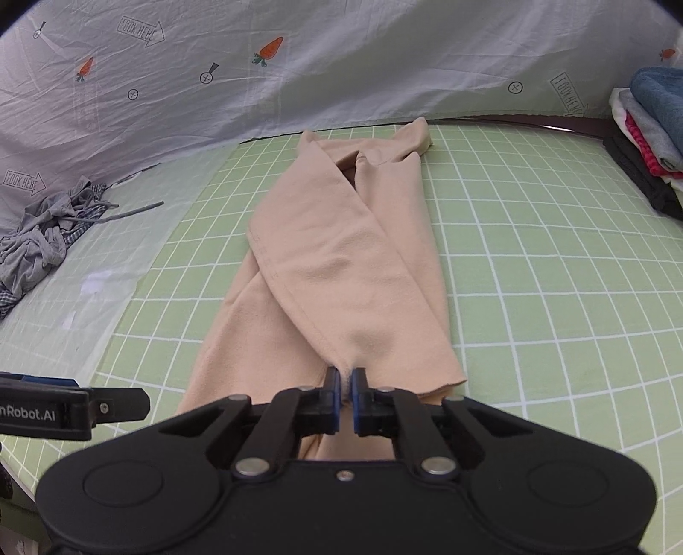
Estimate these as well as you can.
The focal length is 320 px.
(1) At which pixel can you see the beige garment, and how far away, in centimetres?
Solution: (341, 265), 20.9 centimeters
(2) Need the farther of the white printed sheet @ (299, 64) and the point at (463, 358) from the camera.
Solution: white printed sheet @ (299, 64)
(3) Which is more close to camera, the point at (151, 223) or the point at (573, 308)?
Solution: point at (573, 308)
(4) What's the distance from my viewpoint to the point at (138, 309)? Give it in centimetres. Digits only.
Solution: 28.4
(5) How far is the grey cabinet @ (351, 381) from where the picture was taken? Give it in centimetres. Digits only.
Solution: Not visible.
